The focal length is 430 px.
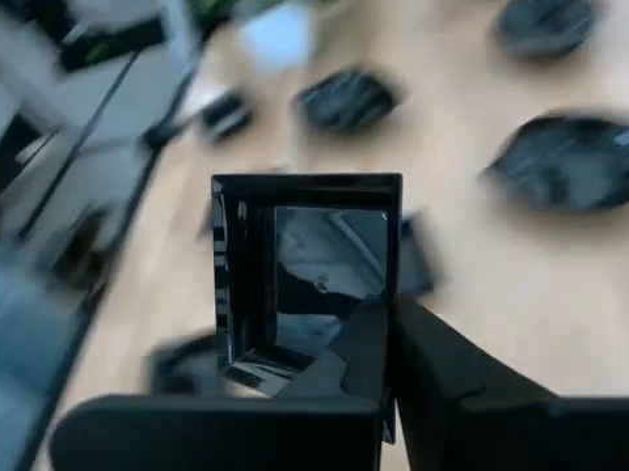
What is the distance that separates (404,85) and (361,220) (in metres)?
0.32

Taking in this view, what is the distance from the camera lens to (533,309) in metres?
0.23

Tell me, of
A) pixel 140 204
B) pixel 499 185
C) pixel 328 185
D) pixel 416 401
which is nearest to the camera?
pixel 416 401

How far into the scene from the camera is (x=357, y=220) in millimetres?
116

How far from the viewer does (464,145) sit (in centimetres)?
32.3

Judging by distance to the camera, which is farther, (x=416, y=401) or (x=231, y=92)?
(x=231, y=92)

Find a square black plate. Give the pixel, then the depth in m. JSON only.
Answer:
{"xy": [307, 267], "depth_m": 0.124}

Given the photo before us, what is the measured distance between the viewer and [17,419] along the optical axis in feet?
1.04

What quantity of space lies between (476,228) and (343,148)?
0.14 meters

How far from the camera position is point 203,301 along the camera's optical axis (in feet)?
1.06

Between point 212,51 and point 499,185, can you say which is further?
point 212,51

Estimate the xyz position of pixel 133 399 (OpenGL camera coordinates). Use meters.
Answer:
(-0.015, -0.014, -0.036)

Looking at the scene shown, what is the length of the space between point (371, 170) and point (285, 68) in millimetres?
213

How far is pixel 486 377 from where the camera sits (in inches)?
2.43

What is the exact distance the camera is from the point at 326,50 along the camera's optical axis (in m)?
0.48

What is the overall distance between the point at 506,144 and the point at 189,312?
25.8 centimetres

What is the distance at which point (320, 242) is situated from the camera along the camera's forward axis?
4.78 inches

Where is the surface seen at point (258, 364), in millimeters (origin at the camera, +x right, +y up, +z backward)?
(-16, -37, -123)
